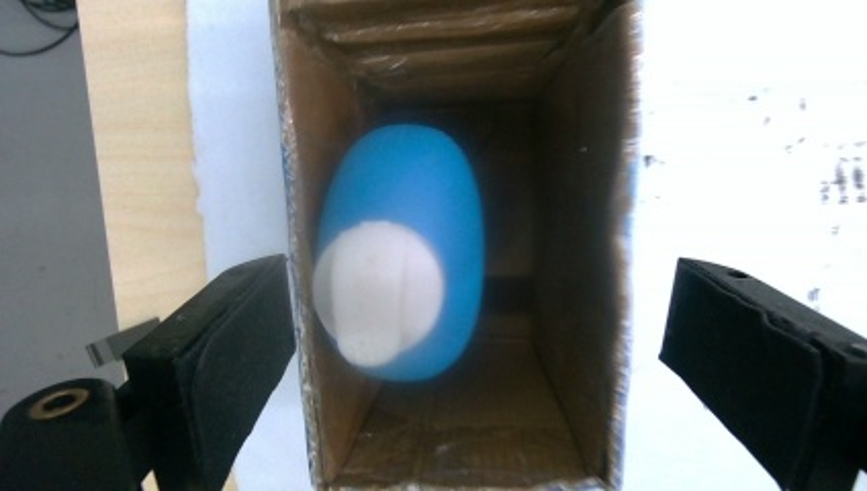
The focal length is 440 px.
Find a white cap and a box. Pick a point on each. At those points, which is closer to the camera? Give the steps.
White cap: at (377, 275), depth ≈ 10.0 cm
Box: at (508, 72), depth ≈ 20.8 cm
Depths: 10.0 < 20.8
Closer to the camera: white cap
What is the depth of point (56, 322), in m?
0.95
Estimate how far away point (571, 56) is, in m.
0.18
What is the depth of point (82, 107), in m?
0.91
